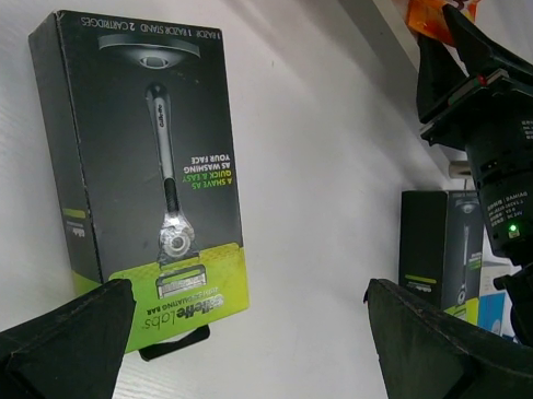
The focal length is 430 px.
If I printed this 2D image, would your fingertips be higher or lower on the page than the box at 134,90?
lower

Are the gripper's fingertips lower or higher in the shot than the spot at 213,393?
higher

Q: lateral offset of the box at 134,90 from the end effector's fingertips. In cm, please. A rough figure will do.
left 6 centimeters

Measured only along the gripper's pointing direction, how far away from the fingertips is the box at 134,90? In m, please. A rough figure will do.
0.12 meters

